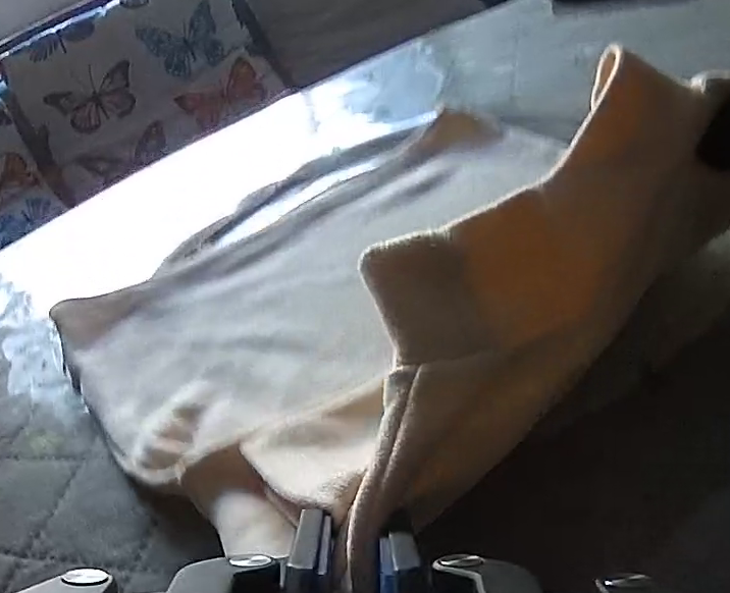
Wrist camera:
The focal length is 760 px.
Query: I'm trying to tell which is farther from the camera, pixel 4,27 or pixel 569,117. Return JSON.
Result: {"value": "pixel 4,27"}
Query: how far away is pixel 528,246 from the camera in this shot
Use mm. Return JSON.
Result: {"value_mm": 177}
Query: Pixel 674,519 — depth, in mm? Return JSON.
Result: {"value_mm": 192}
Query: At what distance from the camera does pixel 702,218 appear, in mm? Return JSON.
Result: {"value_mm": 215}
